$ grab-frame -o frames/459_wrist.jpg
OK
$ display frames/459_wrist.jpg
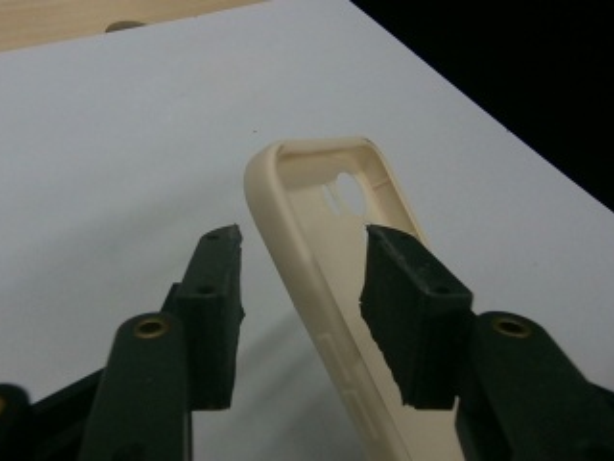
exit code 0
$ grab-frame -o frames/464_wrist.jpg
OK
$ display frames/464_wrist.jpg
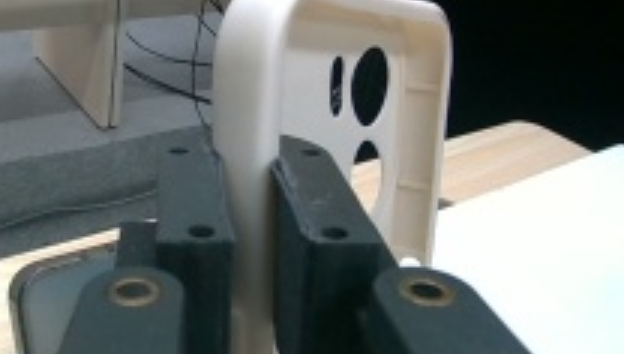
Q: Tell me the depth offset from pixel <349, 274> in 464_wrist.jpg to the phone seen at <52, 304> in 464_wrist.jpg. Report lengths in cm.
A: The phone seen at <52, 304> in 464_wrist.jpg is 9.6 cm farther back.
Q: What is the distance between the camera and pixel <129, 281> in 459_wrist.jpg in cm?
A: I'd say 21.0 cm.
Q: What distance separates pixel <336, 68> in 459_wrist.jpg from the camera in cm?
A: 38.1 cm.
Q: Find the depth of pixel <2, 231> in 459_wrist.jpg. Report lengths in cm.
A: Maybe 19.9 cm.
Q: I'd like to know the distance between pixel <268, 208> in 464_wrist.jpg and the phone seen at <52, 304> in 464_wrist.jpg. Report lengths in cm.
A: Somewhere around 10.5 cm.
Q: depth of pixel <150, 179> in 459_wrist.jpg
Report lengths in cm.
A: It's 24.9 cm away.
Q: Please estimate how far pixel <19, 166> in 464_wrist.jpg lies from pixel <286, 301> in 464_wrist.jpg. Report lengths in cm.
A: Around 167.6 cm, point to point.
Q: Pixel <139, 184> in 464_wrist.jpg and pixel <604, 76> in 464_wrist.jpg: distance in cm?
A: Close to 103.9 cm.
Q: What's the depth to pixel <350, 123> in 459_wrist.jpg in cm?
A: I'd estimate 34.5 cm.
